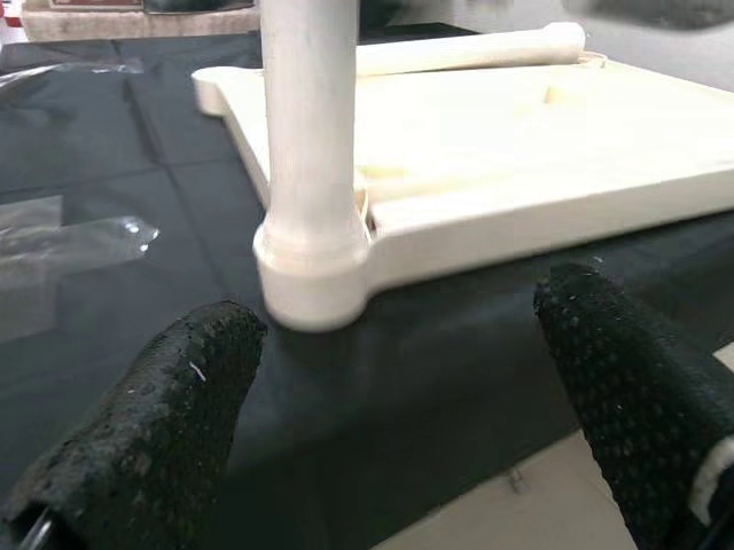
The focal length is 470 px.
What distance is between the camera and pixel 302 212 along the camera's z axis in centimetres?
19.3

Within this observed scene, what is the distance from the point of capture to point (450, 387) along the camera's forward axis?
21.5cm

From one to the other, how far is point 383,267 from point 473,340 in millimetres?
55

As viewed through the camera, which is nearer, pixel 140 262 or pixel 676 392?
pixel 676 392

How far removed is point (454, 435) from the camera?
0.23 m

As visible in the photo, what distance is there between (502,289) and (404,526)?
5.16 inches

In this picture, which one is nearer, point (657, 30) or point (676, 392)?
point (676, 392)

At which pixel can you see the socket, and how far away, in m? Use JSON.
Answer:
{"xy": [310, 287], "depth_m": 0.208}

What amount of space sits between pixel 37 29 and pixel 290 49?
3.511ft

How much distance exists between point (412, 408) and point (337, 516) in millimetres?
59

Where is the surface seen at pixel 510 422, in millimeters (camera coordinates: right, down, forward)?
(72, 74, 237)

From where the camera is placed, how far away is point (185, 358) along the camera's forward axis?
0.238ft

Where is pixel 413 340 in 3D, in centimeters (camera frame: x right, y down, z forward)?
(2.2, 3.1, 22.2)

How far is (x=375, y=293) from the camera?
246 millimetres

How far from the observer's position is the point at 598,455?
0.08 meters

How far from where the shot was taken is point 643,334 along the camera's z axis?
0.07 meters

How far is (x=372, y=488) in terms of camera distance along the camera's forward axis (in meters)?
0.21

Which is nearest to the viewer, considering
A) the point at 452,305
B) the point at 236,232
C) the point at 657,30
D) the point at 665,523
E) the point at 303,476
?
the point at 665,523
